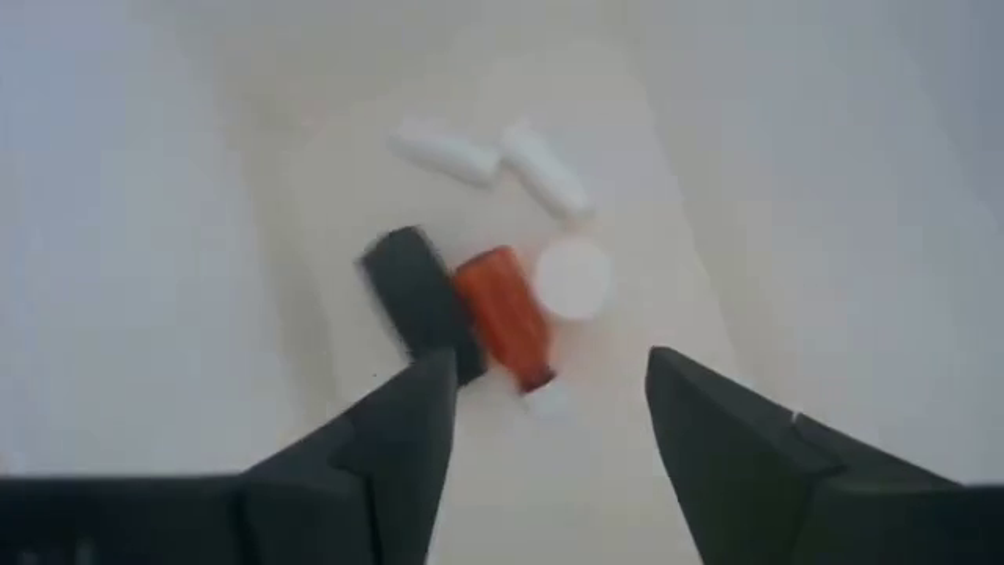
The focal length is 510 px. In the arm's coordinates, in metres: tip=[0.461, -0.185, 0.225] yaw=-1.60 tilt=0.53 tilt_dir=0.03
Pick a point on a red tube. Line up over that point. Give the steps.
Red tube: pixel (507, 320)
Spot straight below the gripper: (530, 370)
Error right in the image ≈ -0.013 m
Error up in the image ≈ 0.029 m
Image right, in the arm's axes = (cos(yaw), sin(yaw)) = (cos(-1.60), sin(-1.60)) = (-0.029, -1.000)
Image up, in the arm's axes = (-sin(yaw), cos(yaw)) = (1.000, -0.029)
Move = error right · image right + error up · image up = -0.013 · (-0.029, -1.000) + 0.029 · (1.000, -0.029) = (0.029, 0.012) m
New position = tip + move = (0.461, -0.185) + (0.029, 0.012) = (0.490, -0.173) m
Distance to move = √(0.029² + 0.012²) = 0.031 m
Lined up already (within 0.02 m)? 0.031 ≥ 0.02, so no
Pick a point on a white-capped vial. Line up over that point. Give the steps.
White-capped vial: pixel (573, 278)
Spot straight below the gripper: (530, 370)
Error right in the image ≈ 0.023 m
Error up in the image ≈ 0.050 m
Image right, in the arm's axes = (cos(yaw), sin(yaw)) = (cos(-1.60), sin(-1.60)) = (-0.029, -1.000)
Image up, in the arm's axes = (-sin(yaw), cos(yaw)) = (1.000, -0.029)
Move = error right · image right + error up · image up = 0.023 · (-0.029, -1.000) + 0.050 · (1.000, -0.029) = (0.049, -0.024) m
New position = tip + move = (0.461, -0.185) + (0.049, -0.024) = (0.510, -0.209) m
Distance to move = √(0.049² + (-0.024)²) = 0.055 m
Lined up already (within 0.02 m)? 0.055 ≥ 0.02, so no
